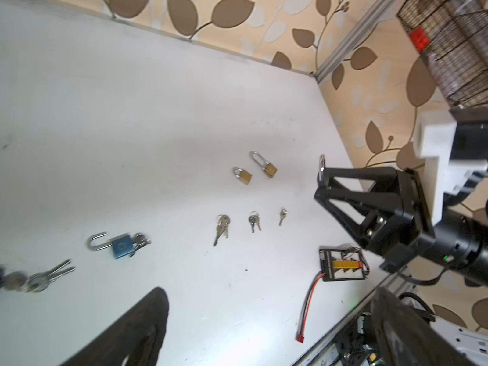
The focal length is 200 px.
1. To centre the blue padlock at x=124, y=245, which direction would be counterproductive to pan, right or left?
right
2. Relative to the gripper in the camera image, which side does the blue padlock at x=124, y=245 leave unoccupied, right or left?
right
